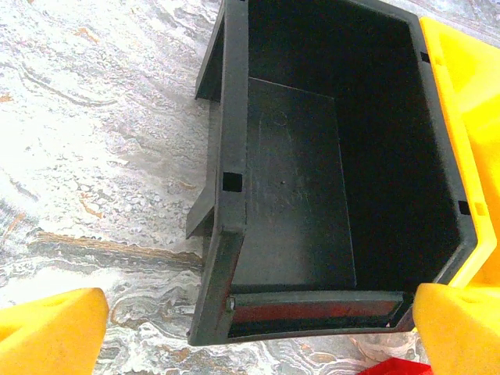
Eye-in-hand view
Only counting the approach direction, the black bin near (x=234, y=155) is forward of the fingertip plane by 1.3 inches.
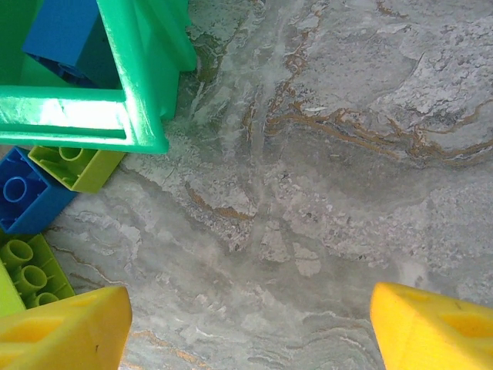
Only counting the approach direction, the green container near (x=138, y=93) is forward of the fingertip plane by 1.9 inches.
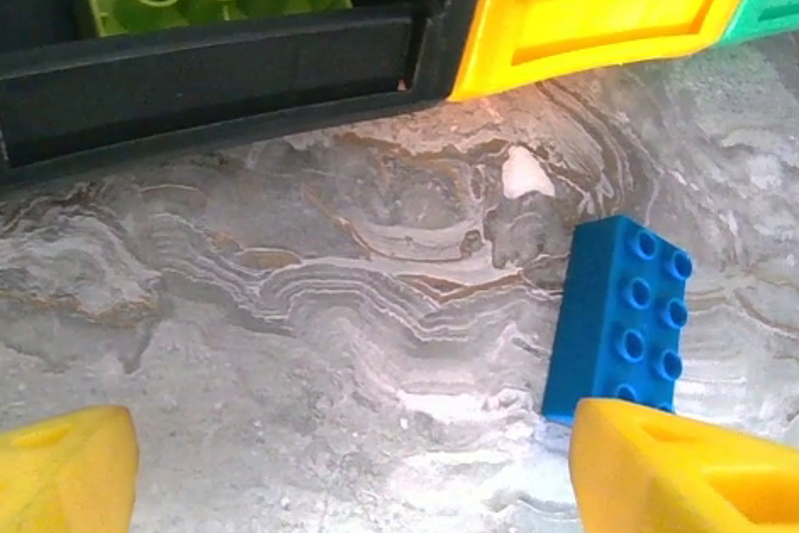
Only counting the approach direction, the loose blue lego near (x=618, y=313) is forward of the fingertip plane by 3.7 inches.
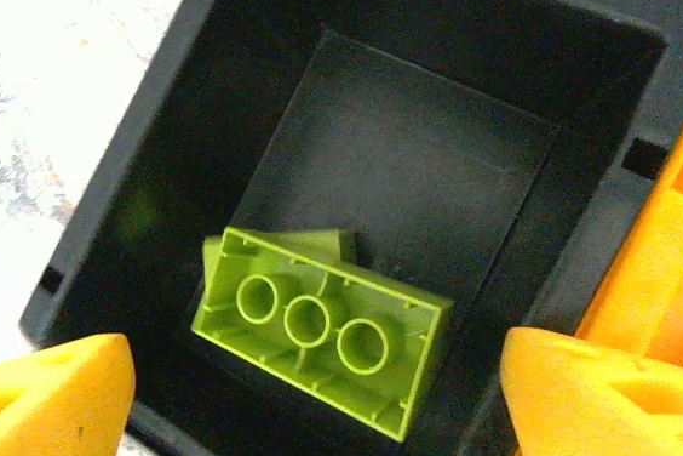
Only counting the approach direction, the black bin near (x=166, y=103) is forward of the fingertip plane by 2.1 inches.
